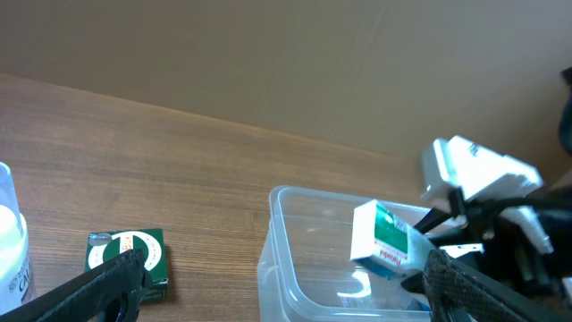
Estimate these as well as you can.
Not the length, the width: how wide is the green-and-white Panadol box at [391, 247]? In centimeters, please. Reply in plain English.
Approximately 6.2 centimetres.

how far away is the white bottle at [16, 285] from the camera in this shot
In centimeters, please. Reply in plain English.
Estimated at 15.4 centimetres.

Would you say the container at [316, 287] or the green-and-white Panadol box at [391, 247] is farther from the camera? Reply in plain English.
The container is deeper.

